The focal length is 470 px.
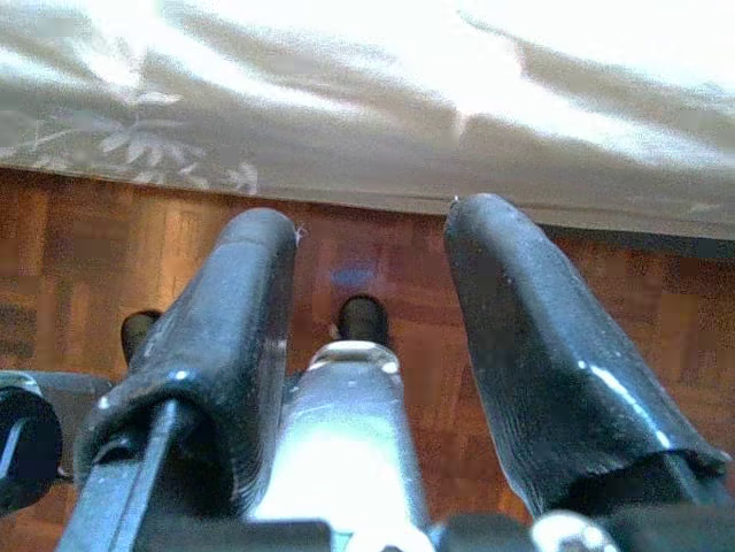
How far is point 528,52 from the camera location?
8.24 inches

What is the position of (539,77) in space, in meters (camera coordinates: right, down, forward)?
(0.083, -0.090, 0.215)

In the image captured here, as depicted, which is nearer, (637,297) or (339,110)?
(339,110)

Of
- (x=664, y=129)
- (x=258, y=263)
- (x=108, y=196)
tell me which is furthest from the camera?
(x=108, y=196)

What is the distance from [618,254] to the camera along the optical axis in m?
0.67

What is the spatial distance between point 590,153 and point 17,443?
15.87 inches

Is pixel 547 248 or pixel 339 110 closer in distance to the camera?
pixel 547 248

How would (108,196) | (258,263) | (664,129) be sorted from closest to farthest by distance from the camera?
(258,263) < (664,129) < (108,196)

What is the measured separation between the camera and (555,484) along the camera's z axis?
0.06m

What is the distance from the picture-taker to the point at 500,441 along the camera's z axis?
0.07m

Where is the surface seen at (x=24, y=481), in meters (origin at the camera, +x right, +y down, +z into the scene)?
(-0.231, 0.145, 0.315)

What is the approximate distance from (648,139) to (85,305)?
73.3 cm

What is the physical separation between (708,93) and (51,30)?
322 mm

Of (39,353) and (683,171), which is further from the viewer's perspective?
(39,353)

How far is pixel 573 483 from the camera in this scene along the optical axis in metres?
0.06

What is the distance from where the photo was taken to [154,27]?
23.1 centimetres

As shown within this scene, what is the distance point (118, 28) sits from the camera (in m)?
0.23

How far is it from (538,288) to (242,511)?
5.4 cm

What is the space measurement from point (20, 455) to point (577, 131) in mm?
401

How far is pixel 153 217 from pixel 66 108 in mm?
417

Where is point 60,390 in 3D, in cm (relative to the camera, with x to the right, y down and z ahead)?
(-23.6, 9.4, 35.9)

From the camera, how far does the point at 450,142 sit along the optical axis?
246 mm

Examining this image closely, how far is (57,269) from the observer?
686 mm
